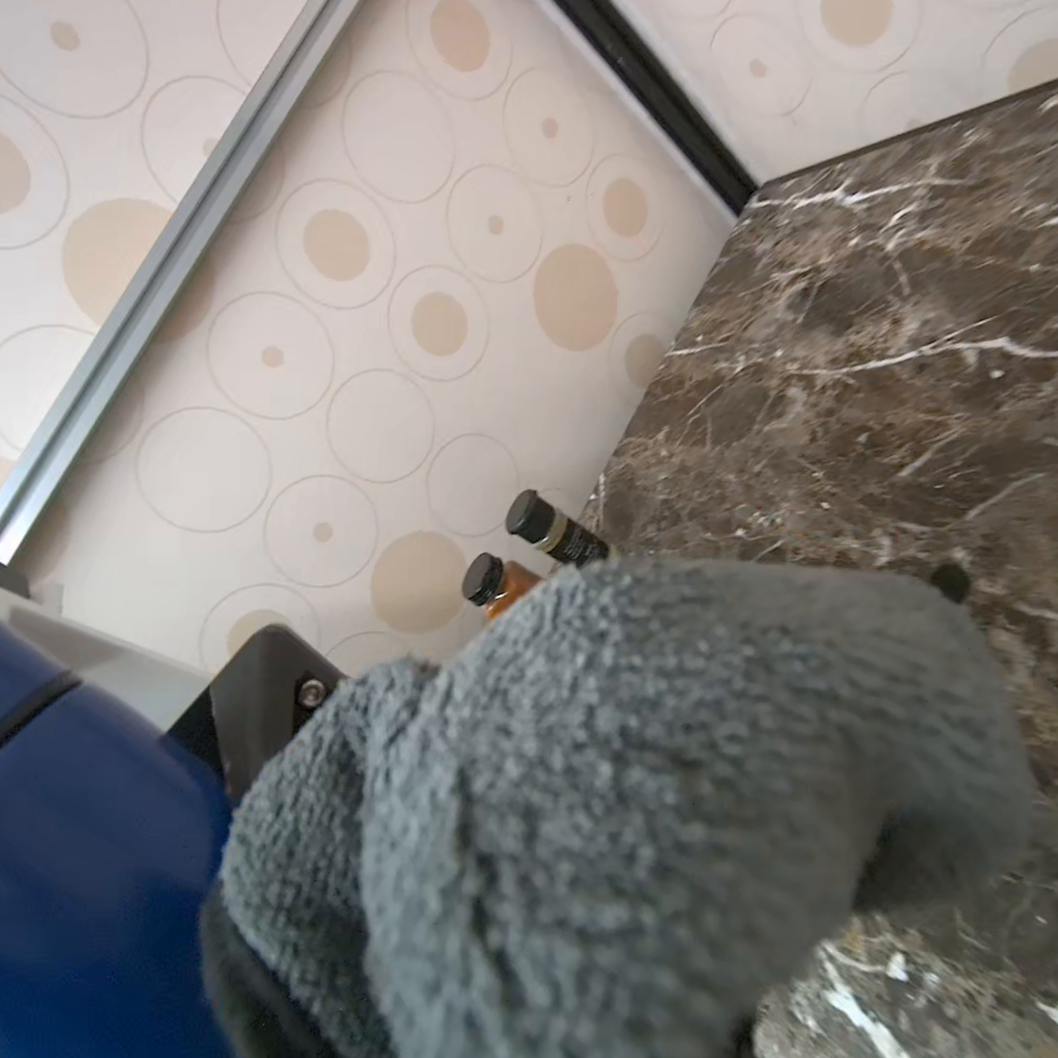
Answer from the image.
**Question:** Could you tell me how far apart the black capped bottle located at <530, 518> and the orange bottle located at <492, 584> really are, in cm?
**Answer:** About 6.1 centimetres apart.

